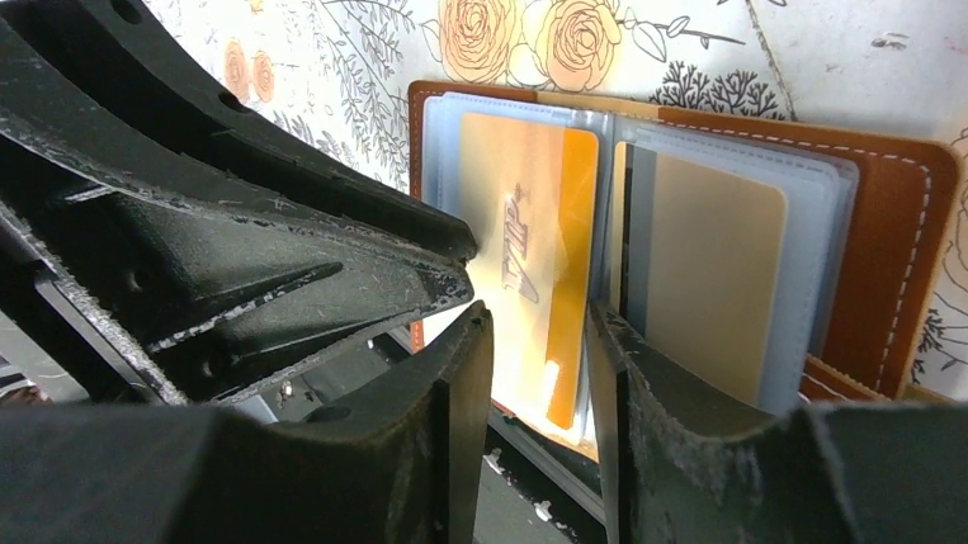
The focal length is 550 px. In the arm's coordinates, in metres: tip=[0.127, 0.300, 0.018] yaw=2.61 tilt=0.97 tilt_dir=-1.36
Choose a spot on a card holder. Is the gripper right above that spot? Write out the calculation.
Card holder: at (909, 169)
Where the gripper would land: (555, 308)
Error right in the picture ≈ 0.079 m
Error up in the picture ≈ 0.042 m
Picture right, in the arm's axes = (cos(yaw), sin(yaw)) = (cos(2.61), sin(2.61)) = (-0.862, 0.507)
Picture up, in the arm's axes = (-sin(yaw), cos(yaw)) = (-0.507, -0.862)
Move = error right · picture right + error up · picture up = 0.079 · (-0.862, 0.507) + 0.042 · (-0.507, -0.862) = (-0.089, 0.004) m
New position = tip + move = (0.127, 0.300) + (-0.089, 0.004) = (0.038, 0.304) m
Distance to move = √((-0.089)² + 0.004²) = 0.089 m
Lined up (within 0.02 m)? 0.089 ≥ 0.02, so no
